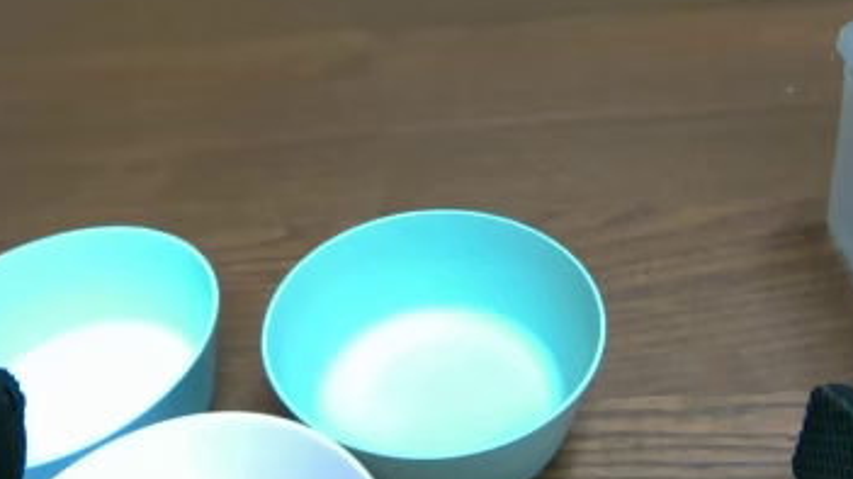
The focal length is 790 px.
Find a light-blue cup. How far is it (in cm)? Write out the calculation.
Position in the image: (433, 322)
Edge pixels: (329, 240), (558, 447)
Size in pixels = sqrt((558 - 329)^2 + (447 - 240)^2) = 309 px
Actual size: about 11.7 cm
Distance from the camera = focal length * actual size / size in pixels = 790 * 11.7 / 309 = 29.9 cm
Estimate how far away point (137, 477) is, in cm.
23.9
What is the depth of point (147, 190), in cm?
44.4
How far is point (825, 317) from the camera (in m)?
0.324
